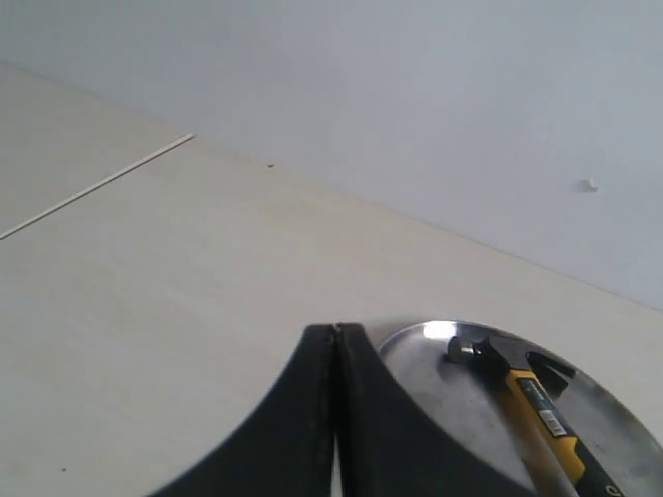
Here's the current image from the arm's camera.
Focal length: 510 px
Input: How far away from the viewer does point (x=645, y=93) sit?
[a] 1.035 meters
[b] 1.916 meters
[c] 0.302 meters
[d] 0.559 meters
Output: [d] 0.559 meters
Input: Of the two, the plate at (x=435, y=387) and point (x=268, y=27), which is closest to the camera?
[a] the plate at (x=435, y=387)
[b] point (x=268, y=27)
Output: [a] the plate at (x=435, y=387)
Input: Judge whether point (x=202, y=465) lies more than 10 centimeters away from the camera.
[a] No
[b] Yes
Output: [a] No
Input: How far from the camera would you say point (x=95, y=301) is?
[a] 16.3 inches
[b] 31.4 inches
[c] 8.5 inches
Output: [a] 16.3 inches
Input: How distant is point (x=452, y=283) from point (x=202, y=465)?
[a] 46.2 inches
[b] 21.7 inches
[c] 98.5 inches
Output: [b] 21.7 inches
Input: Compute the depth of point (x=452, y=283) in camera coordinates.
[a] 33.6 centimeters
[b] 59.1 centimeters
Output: [b] 59.1 centimeters
